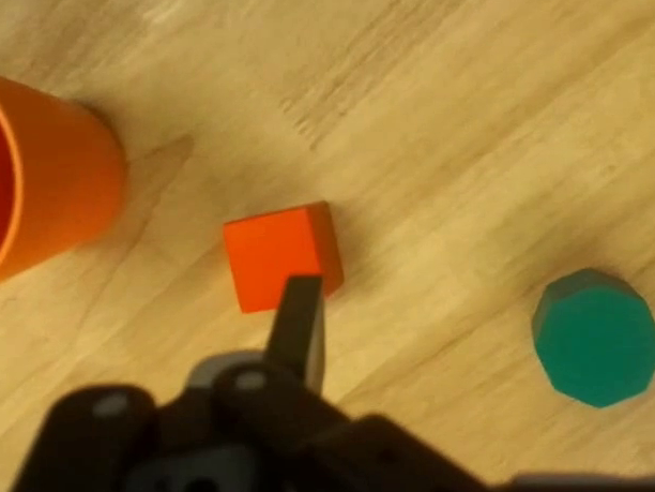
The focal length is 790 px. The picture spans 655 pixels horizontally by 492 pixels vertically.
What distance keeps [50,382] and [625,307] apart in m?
0.23

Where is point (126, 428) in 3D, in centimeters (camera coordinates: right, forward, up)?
(-2.6, 10.6, -2.4)

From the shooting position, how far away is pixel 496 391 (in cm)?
28.9

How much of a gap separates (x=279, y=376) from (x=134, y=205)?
0.21m

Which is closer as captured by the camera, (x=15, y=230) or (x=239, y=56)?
(x=15, y=230)

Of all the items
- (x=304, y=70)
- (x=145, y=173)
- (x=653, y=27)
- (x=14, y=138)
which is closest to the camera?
(x=14, y=138)

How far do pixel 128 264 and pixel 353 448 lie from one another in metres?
0.24

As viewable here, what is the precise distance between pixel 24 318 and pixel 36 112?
0.363ft

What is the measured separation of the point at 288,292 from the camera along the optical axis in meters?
0.15

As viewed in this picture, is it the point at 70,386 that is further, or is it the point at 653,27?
the point at 70,386

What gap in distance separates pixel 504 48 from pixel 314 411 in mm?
199

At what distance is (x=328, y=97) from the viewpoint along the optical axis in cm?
29.0

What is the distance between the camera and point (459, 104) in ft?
0.92

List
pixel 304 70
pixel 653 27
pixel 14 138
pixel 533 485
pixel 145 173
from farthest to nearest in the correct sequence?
1. pixel 145 173
2. pixel 304 70
3. pixel 653 27
4. pixel 14 138
5. pixel 533 485

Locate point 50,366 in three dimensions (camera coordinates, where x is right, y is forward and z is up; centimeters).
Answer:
(-11.1, 33.1, -4.8)

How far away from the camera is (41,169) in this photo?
0.24 m

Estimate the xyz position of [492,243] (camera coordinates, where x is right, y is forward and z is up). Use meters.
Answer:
(0.060, 0.282, 0.001)

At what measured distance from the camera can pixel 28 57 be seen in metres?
0.32

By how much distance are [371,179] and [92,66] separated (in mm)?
118

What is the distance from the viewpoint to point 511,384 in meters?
0.29

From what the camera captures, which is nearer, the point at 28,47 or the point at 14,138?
the point at 14,138

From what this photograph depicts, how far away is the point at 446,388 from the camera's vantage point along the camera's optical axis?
293mm

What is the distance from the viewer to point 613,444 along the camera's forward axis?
281mm
